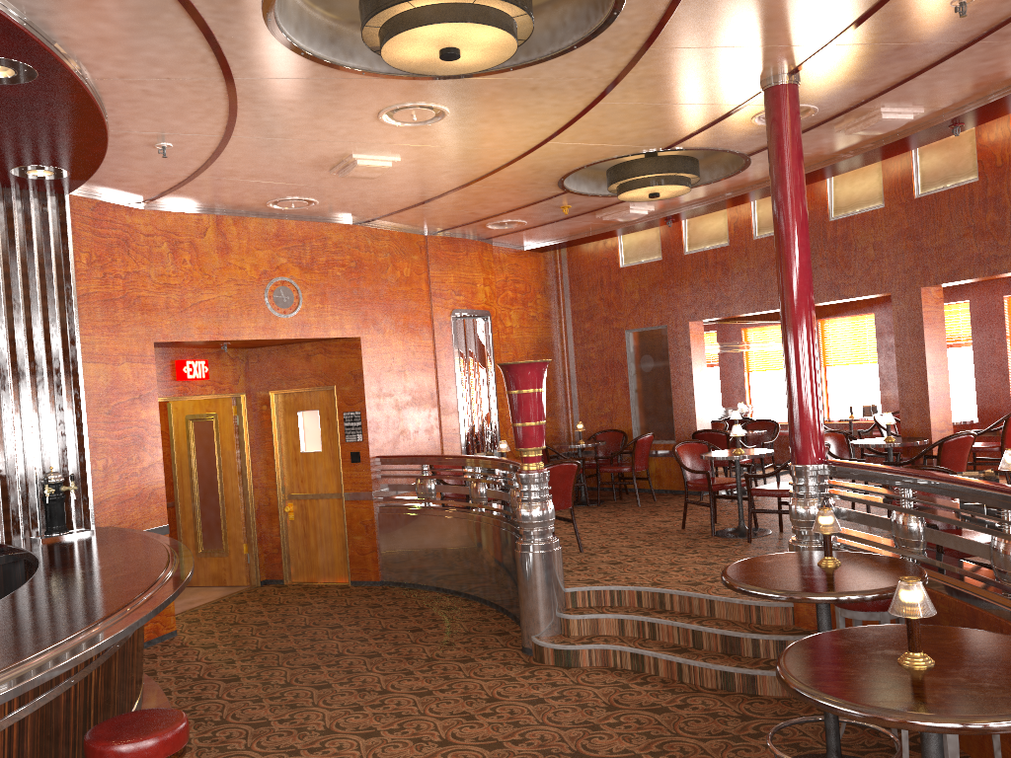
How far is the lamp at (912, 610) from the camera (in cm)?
257.3
